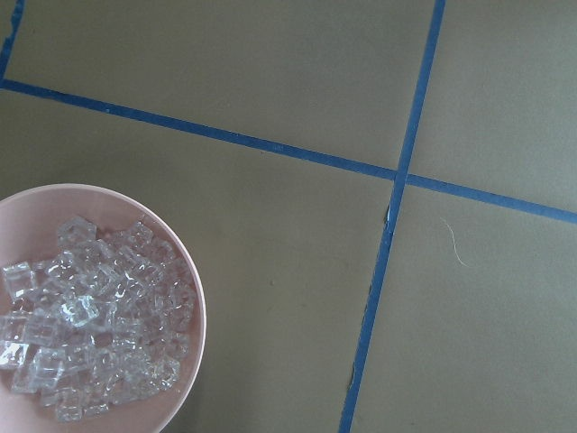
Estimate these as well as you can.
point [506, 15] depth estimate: 41.3 cm.
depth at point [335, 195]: 40.0 cm.
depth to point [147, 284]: 35.2 cm.
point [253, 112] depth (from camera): 40.5 cm.
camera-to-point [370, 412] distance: 38.6 cm.
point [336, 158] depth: 40.2 cm.
